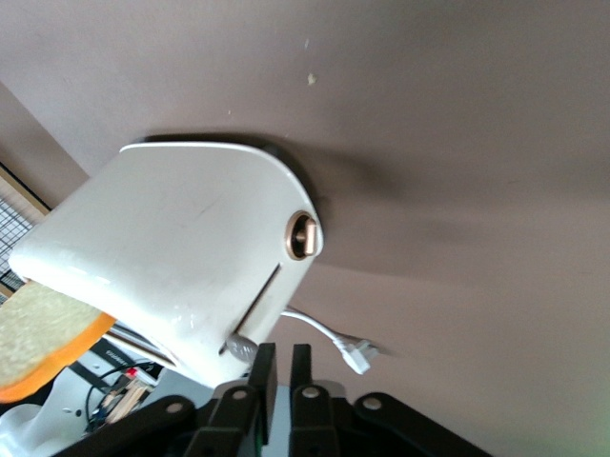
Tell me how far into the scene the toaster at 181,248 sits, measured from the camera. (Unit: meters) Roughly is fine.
0.23 meters
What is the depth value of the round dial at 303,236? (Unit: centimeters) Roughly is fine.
29 centimeters
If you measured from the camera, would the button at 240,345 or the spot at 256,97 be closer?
the button at 240,345
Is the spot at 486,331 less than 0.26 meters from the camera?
no
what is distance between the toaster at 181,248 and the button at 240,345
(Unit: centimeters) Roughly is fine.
7 centimeters
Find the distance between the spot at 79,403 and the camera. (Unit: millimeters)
792 millimeters
